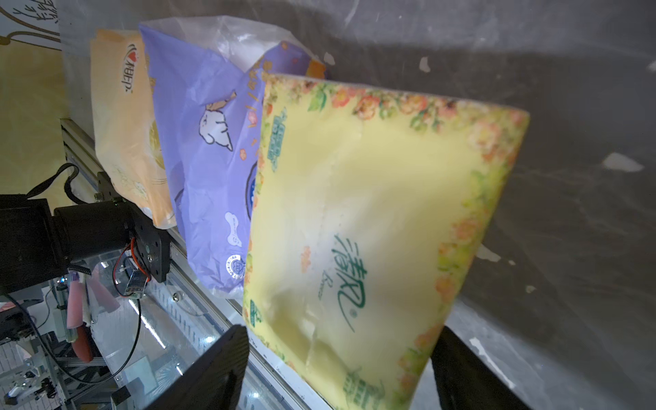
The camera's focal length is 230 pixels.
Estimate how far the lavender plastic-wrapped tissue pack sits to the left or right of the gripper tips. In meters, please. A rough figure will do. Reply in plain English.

0.06 m to the left or so.

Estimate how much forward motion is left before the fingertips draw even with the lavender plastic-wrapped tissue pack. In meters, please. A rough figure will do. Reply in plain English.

Estimated 0.07 m.

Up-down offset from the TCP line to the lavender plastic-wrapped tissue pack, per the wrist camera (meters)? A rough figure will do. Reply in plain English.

That's 0.10 m up, gripper frame.

